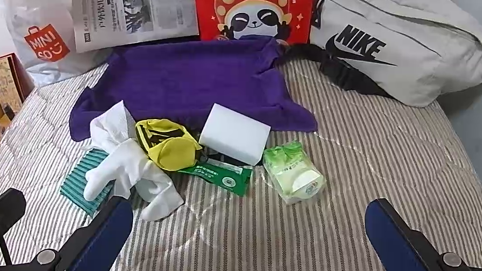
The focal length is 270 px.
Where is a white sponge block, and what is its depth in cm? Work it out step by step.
Location: (235, 134)
Opposite edges: (205, 123), (264, 148)
Size in pixels = sqrt((264 - 205)**2 + (148 - 123)**2) = 64 px
True size ~ 8.1 cm
Distance = focal length * true size / size in pixels = 270 * 8.1 / 64 = 34.2 cm
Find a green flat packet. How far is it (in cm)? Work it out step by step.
Location: (222, 174)
Opposite edges: (197, 162), (248, 183)
Size in pixels = sqrt((248 - 197)**2 + (183 - 162)**2) = 55 px
True size ~ 7.0 cm
Distance = focal length * true size / size in pixels = 270 * 7.0 / 55 = 34.4 cm
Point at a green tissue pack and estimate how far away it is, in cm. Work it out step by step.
Location: (293, 172)
Opposite edges: (273, 184), (310, 159)
Size in pixels = sqrt((310 - 273)**2 + (184 - 159)**2) = 45 px
True size ~ 5.5 cm
Distance = focal length * true size / size in pixels = 270 * 5.5 / 45 = 33.0 cm
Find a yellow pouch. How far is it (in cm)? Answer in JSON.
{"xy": [168, 145], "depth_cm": 31.1}
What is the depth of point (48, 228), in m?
0.283
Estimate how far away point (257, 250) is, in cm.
27.7
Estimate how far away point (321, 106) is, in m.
0.443
